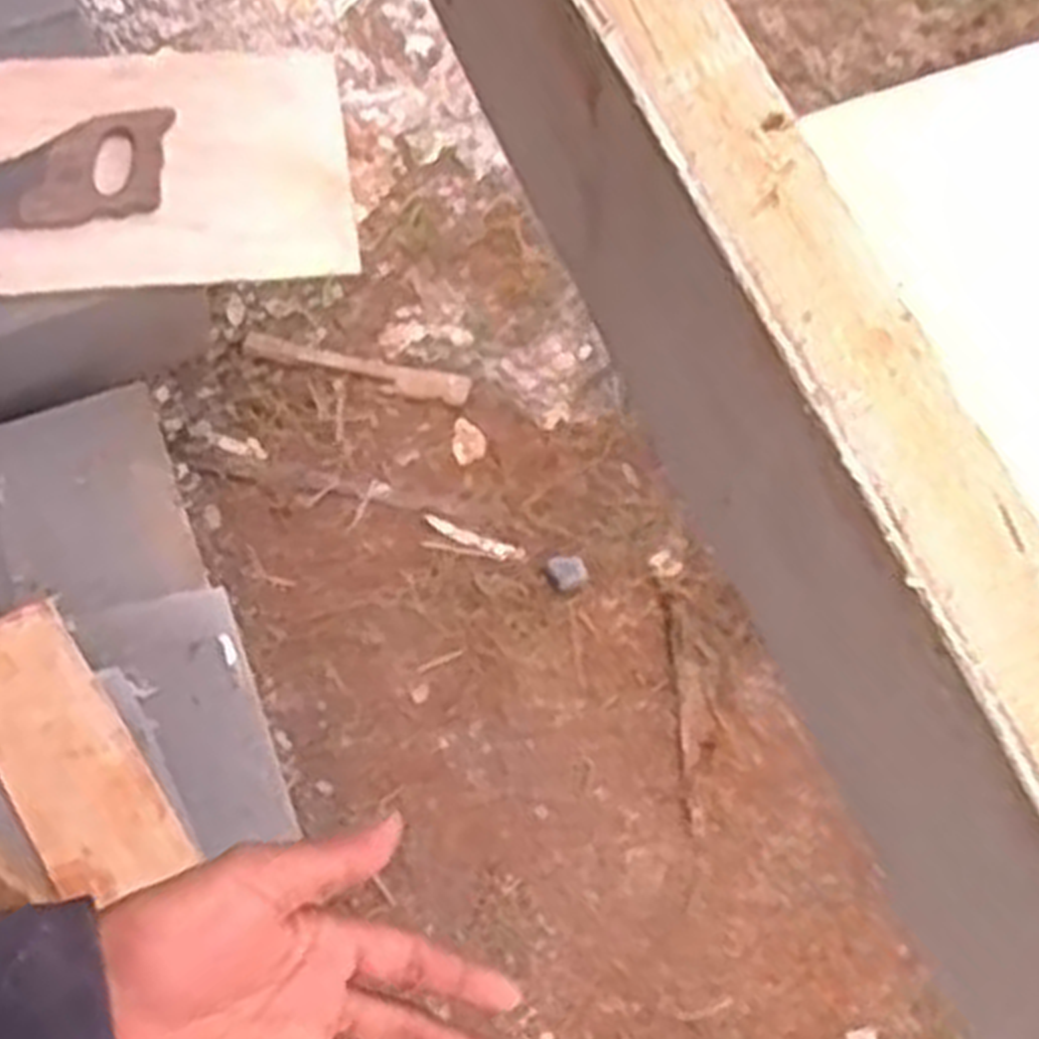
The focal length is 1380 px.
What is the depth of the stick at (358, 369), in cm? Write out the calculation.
Edge pixels: (242, 347), (470, 393)
Actual size ≈ 26.5 cm
Size in pixels = √((470 − 242)² + (393 − 347)²) = 233 px
Depth = focal length × actual size ÷ size in pixels = 1380 × 26.5 ÷ 233 = 157.0 cm
